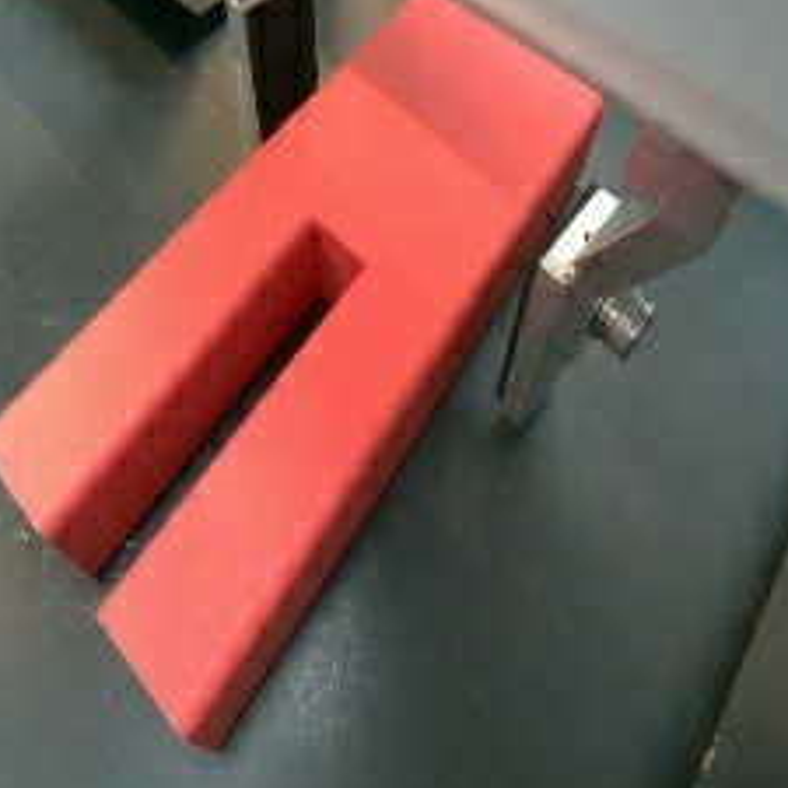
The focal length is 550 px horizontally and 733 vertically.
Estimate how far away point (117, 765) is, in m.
0.106
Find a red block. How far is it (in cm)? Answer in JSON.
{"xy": [408, 197], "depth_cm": 13.3}
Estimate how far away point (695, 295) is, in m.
0.152
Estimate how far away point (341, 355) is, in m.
0.115
